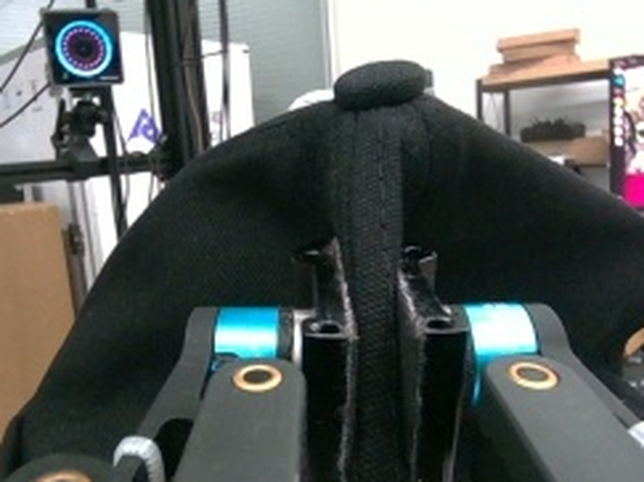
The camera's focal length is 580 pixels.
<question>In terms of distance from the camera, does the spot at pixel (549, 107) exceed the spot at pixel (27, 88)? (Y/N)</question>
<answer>Y</answer>
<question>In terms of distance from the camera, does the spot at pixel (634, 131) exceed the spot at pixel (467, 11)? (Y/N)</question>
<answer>N</answer>
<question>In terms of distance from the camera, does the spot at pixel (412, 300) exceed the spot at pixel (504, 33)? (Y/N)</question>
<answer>N</answer>
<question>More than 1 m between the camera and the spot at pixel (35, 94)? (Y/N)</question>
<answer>Y</answer>
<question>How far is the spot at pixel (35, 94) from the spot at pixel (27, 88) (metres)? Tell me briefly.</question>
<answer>I get 0.09 m.</answer>
